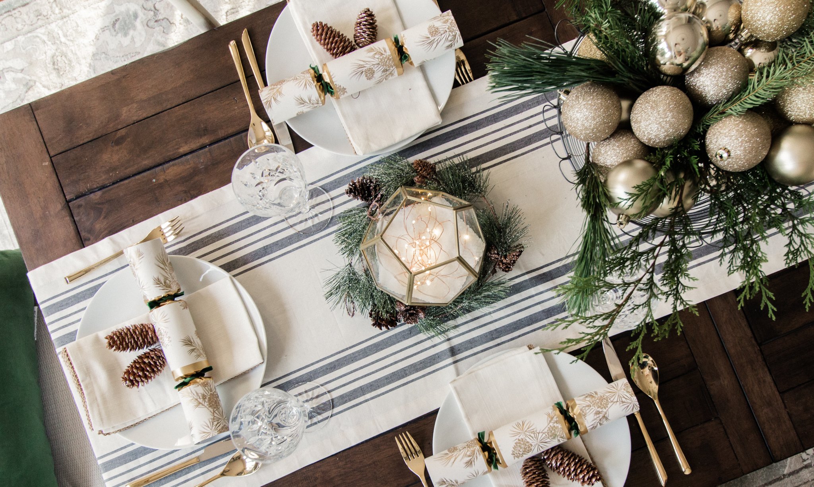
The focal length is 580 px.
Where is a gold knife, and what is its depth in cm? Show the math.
Position in the image: (261, 85)
Edge pixels: (243, 30), (291, 150)
Size in the image = √((291 − 243)² + (150 − 30)²) = 129 px
Actual size ≈ 19.3 cm
Distance = focal length × actual size ÷ size in the image = 580 × 19.3 ÷ 129 = 86.8 cm
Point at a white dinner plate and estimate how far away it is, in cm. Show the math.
Position in the image: (132, 306)
Edge pixels: (125, 268), (190, 444)
Size in the image = √((190 − 125)² + (444 − 268)²) = 188 px
Actual size ≈ 26.7 cm
Distance = focal length × actual size ÷ size in the image = 580 × 26.7 ÷ 188 = 82.4 cm
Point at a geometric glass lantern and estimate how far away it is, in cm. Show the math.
Position in the image: (424, 246)
Edge pixels: (362, 251), (484, 243)
Size in the image = √((484 − 362)² + (251 − 243)²) = 122 px
Actual size ≈ 14.9 cm
Distance = focal length × actual size ÷ size in the image = 580 × 14.9 ÷ 122 = 70.8 cm
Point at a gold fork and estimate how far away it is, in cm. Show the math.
Position in the image: (156, 232)
Edge pixels: (65, 281), (181, 223)
Size in the image = √((181 − 65)² + (281 − 223)²) = 130 px
Actual size ≈ 19.2 cm
Distance = focal length × actual size ÷ size in the image = 580 × 19.2 ÷ 130 = 85.7 cm
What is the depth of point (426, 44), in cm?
78.0
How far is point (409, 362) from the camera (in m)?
0.843
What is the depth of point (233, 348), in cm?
81.1
